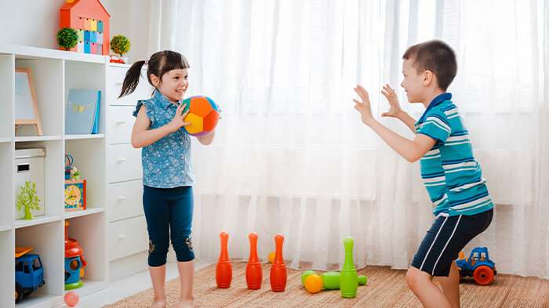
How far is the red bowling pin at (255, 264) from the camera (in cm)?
295.5
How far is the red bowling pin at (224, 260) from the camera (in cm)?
300.0
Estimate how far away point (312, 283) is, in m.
2.92
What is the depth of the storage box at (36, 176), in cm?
273.0
